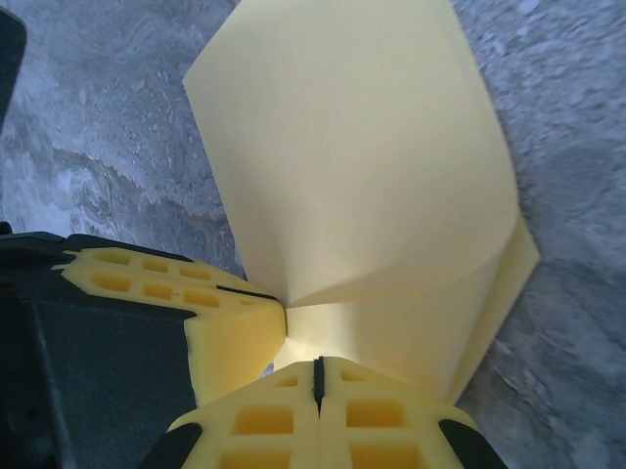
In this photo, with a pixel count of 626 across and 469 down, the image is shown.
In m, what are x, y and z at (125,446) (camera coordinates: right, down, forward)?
(-0.047, 0.052, 0.093)

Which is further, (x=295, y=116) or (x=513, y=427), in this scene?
(x=295, y=116)

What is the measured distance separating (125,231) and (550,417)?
211 millimetres

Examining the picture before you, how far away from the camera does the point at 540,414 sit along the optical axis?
7.7cm

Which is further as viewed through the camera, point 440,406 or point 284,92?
point 284,92

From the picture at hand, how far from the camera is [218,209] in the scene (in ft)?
0.48

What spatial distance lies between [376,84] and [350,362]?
0.215 ft

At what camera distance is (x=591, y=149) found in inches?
2.56

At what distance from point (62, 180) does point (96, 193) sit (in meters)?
0.08

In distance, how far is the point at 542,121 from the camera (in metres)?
0.07

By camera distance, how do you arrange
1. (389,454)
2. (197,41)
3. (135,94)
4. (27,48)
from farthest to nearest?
(27,48)
(135,94)
(197,41)
(389,454)

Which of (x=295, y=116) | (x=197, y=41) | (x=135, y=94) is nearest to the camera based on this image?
(x=295, y=116)

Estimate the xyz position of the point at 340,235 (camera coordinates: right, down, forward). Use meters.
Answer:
(0.007, 0.000, 0.106)

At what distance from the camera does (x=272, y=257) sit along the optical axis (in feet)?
0.42

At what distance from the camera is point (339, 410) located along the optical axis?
6.6 cm

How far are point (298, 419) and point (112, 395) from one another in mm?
52

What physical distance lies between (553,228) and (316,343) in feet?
0.24

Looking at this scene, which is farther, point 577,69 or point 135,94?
point 135,94

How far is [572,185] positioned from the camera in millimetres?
68

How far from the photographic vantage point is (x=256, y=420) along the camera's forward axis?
0.07m

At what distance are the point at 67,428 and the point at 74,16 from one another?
23.7 cm

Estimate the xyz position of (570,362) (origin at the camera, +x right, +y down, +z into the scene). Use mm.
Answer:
(49, 24, 72)

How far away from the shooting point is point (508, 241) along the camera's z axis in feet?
0.25
